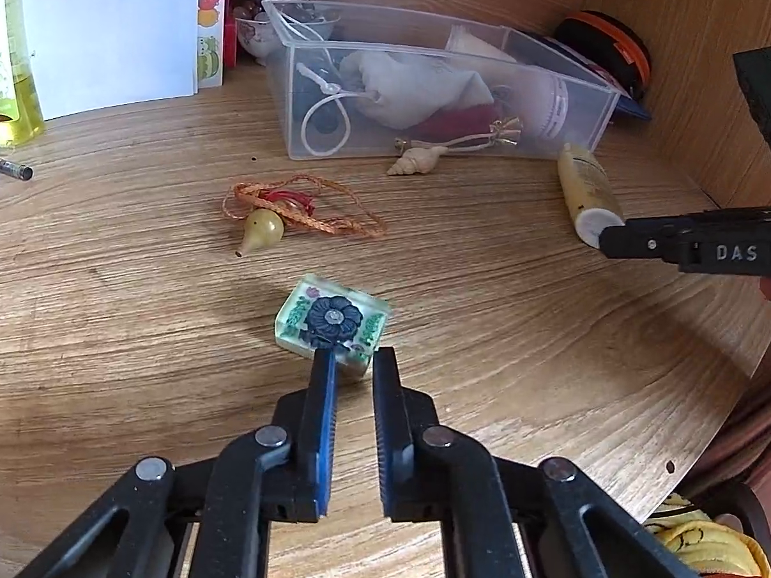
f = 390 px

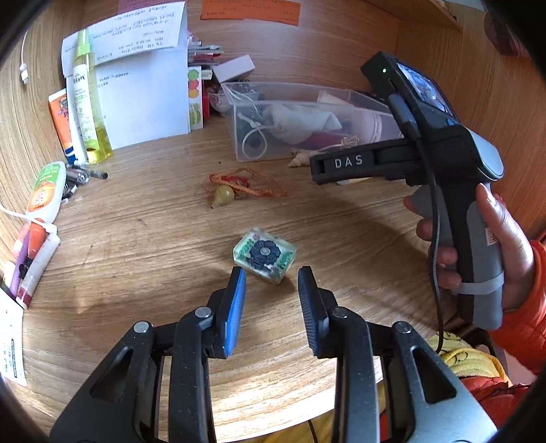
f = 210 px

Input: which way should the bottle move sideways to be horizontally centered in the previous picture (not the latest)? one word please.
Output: left
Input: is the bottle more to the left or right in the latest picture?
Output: left
